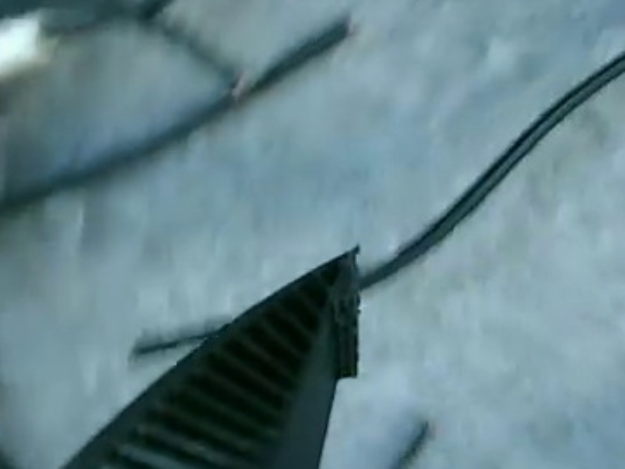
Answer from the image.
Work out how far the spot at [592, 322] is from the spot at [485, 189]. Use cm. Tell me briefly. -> Somewhere around 4.8 cm.
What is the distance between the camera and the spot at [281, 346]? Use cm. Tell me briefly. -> About 11.1 cm from the camera.
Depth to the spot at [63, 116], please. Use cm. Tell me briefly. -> Close to 19.8 cm.
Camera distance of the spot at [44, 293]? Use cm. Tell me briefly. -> About 22.5 cm.
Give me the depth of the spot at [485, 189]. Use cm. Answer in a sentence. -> The depth is 19.0 cm.
